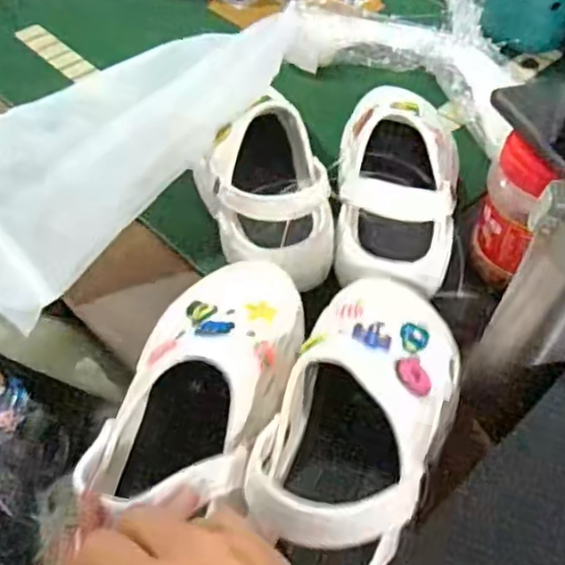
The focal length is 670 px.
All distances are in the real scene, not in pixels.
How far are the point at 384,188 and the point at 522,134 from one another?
115 mm

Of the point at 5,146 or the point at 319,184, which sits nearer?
the point at 319,184

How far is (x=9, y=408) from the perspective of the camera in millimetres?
596

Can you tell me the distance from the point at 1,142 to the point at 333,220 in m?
0.386

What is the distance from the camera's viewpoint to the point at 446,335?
491mm

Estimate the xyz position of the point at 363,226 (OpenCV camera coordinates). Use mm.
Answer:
(68, -47, 568)

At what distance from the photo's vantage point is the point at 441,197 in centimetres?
56.3

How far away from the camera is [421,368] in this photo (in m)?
0.440

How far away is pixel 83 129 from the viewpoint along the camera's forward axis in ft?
2.264

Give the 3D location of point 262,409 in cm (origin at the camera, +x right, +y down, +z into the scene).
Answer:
(-1.4, 8.7, 45.7)

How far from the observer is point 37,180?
2.156 feet

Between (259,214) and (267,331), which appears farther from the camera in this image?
(259,214)

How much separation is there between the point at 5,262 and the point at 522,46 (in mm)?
651

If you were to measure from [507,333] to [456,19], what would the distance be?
543mm

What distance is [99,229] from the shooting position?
23.88 inches

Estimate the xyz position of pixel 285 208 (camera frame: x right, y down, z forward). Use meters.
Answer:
(0.002, -0.061, 0.545)

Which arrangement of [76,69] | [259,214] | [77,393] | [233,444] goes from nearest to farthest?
[233,444] < [259,214] < [77,393] < [76,69]

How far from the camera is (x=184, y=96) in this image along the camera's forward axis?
0.661m

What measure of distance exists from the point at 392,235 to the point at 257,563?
1.180 feet

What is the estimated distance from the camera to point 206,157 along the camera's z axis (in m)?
0.622

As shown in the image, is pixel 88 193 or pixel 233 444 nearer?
pixel 233 444

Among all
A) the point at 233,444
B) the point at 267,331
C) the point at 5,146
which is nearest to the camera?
the point at 233,444

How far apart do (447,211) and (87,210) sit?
326 mm
